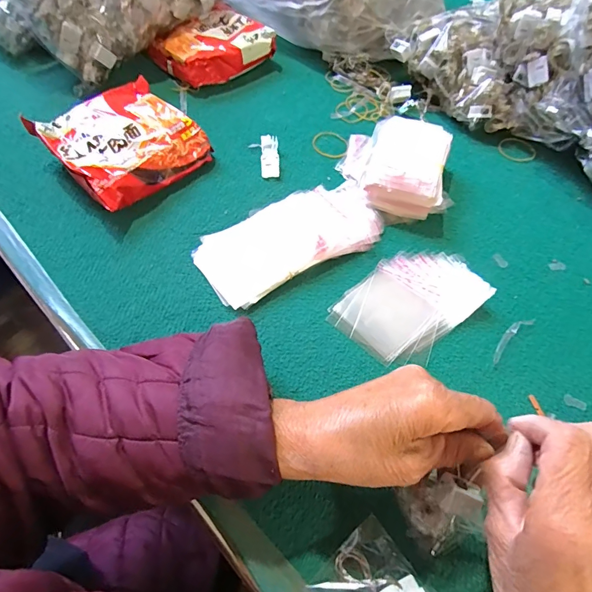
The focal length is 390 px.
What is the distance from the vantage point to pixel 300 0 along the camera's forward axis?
525mm

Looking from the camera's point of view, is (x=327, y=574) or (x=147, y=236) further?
(x=147, y=236)

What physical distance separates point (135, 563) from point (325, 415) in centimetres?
29.1

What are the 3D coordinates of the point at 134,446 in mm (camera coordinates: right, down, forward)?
(-94, 88, 224)

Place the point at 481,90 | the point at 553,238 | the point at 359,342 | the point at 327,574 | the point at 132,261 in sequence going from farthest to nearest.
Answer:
the point at 481,90 → the point at 553,238 → the point at 132,261 → the point at 359,342 → the point at 327,574

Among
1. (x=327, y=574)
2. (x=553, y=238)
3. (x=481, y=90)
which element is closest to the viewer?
(x=327, y=574)

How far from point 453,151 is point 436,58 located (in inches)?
4.66

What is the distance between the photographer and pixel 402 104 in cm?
51.5

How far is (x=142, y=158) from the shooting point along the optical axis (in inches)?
15.72

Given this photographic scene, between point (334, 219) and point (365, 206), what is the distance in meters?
0.042

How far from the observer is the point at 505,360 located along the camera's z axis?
0.335m

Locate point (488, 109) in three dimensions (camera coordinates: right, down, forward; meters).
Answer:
(0.231, -0.223, 0.472)

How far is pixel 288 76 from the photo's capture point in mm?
552

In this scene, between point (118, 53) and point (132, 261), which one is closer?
point (132, 261)

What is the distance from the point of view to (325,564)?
0.250 meters

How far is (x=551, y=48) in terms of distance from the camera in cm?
43.2

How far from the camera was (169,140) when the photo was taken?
417 mm

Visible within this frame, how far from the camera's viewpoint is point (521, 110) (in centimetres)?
47.6

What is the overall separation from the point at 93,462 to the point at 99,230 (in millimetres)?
241

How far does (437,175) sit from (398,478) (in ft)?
1.004

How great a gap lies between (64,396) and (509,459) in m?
0.269

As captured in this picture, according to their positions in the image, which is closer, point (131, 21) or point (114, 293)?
point (114, 293)

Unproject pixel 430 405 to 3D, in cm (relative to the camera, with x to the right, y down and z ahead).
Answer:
(7.1, 5.8, 20.2)
